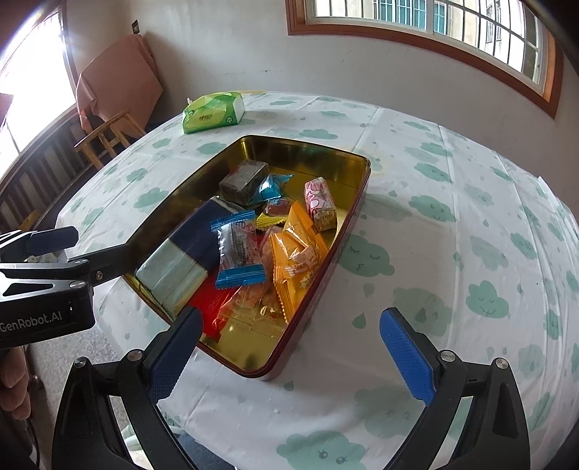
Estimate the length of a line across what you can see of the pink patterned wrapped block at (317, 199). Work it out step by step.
Real size: about 5.6 cm
Endpoints: (310, 180), (329, 229)
Size in pixels = sqrt((329 - 310)^2 + (229 - 180)^2) = 53 px
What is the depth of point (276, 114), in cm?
44.8
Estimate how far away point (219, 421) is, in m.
0.126
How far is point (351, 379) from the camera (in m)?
0.142
